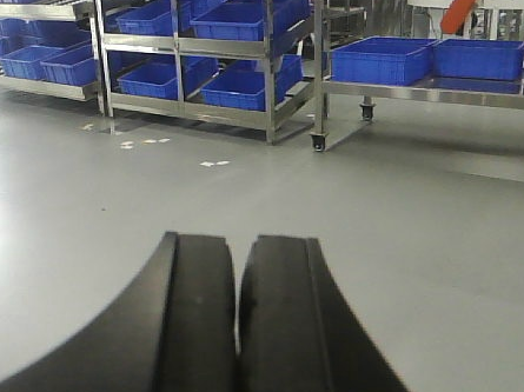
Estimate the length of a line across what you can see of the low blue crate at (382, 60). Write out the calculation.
True size ≈ 49.0 cm
Opposite edges: (332, 58), (432, 63)
Apparent size = sqrt((432 - 332)^2 + (63 - 58)^2) = 100 px
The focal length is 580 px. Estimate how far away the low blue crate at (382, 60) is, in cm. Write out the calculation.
Depth = focal length * true size / apparent size = 580 * 49.0 / 100 = 284.2 cm
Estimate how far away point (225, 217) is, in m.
2.252
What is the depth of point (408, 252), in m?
1.935
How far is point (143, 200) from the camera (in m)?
2.444
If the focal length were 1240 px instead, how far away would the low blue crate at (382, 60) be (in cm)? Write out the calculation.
Depth = focal length * true size / apparent size = 1240 * 49.0 / 100 = 607.6 cm
